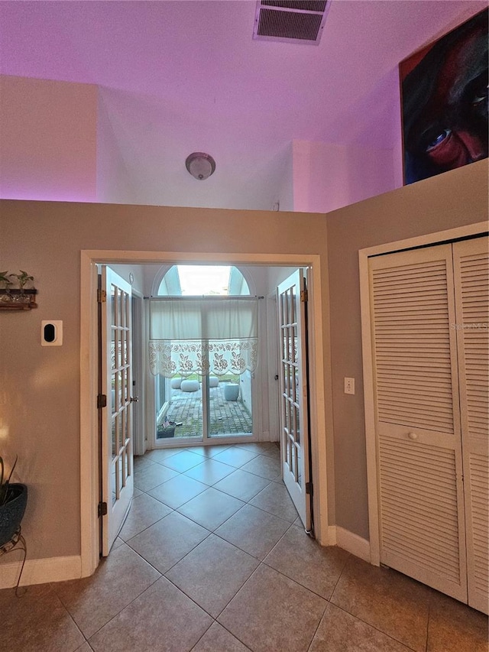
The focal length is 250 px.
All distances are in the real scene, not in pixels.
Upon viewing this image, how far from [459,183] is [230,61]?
64.1 inches

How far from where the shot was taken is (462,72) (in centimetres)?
163

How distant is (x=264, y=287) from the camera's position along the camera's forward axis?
372 centimetres

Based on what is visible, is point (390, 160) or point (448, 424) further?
point (390, 160)

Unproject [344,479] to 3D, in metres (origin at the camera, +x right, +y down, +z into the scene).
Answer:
(0.71, 1.09, 1.79)

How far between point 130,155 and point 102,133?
503mm

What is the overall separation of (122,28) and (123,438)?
112 inches

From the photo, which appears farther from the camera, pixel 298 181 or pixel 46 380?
pixel 298 181

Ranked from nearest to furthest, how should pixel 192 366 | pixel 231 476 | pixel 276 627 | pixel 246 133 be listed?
pixel 276 627 < pixel 246 133 < pixel 231 476 < pixel 192 366

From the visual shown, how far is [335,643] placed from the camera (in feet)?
4.04

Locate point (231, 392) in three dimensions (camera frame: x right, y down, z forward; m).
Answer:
(-0.20, 1.05, 3.99)

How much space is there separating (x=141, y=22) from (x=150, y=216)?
1.04 meters

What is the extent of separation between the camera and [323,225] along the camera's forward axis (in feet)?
6.17

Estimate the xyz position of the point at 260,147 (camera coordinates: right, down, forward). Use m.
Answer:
(0.16, -1.72, 2.45)

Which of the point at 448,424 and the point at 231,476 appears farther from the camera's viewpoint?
the point at 231,476

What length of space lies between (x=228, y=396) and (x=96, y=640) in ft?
9.20

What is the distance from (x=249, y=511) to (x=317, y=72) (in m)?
3.45

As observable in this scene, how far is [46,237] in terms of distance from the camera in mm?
1634

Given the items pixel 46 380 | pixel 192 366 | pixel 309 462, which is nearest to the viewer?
pixel 46 380

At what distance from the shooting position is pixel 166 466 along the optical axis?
300cm

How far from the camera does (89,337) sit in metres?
1.66

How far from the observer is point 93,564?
1.64 m

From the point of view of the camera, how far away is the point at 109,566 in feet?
5.52
